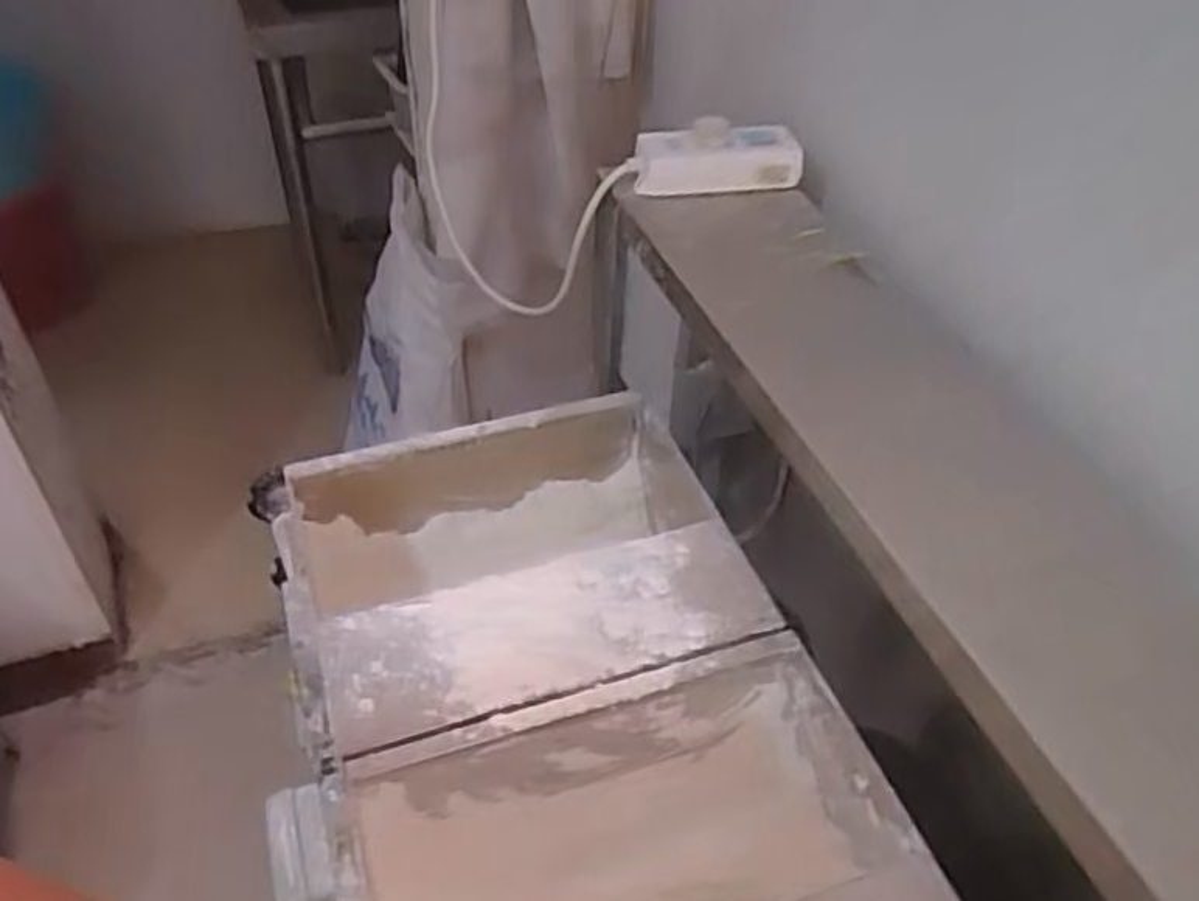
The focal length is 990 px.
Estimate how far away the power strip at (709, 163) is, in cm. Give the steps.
Edges: (640, 166), (804, 155)
Physical size ≈ 14.4 cm
Size in pixels = √((804 - 640)² + (166 - 155)²) = 164 px
Depth = focal length × physical size / size in pixels = 990 × 14.4 / 164 = 86.9 cm
